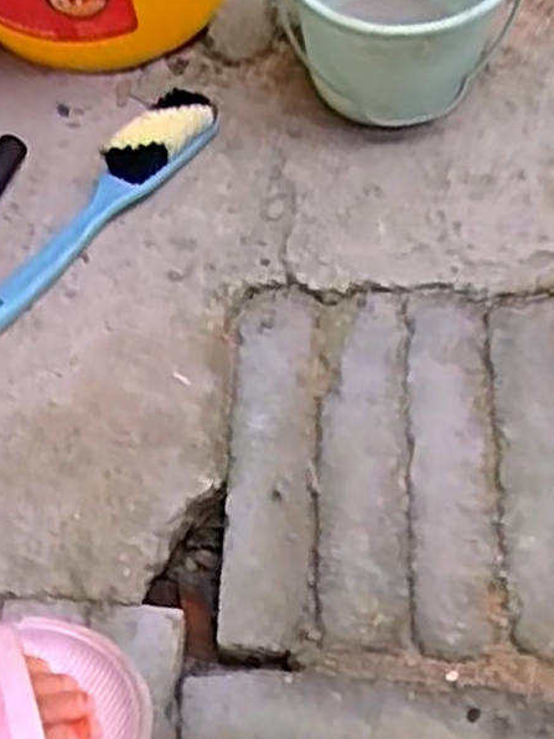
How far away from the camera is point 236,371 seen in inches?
24.11

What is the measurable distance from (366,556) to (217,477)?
0.100m

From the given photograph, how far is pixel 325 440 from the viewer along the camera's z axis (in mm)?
592

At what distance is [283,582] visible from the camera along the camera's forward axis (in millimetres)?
537

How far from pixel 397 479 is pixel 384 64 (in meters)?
0.266

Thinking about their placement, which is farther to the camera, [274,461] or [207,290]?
[207,290]

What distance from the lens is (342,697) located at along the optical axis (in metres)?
0.507

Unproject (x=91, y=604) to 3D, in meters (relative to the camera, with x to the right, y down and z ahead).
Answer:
(-0.106, 0.134, 0.527)

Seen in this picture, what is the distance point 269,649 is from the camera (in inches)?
20.59

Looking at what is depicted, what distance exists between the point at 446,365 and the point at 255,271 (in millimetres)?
140

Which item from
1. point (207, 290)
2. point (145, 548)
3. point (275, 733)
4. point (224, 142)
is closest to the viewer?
point (275, 733)

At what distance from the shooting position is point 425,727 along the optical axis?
19.65 inches

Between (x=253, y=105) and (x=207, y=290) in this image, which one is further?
(x=253, y=105)

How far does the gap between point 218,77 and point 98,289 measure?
20.7cm

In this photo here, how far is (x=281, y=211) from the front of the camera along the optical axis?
673 millimetres

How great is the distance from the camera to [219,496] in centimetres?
58.0

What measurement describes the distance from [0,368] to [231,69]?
0.297m

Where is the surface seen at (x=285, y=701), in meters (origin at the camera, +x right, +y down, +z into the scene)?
(0.004, 0.179, 0.504)

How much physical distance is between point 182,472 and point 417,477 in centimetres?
13.9

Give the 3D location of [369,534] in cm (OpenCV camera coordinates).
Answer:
(5.4, 9.7, 55.9)

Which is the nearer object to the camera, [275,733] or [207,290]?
[275,733]

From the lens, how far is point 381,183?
2.250ft

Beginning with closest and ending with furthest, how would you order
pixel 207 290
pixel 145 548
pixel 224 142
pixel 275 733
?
1. pixel 275 733
2. pixel 145 548
3. pixel 207 290
4. pixel 224 142
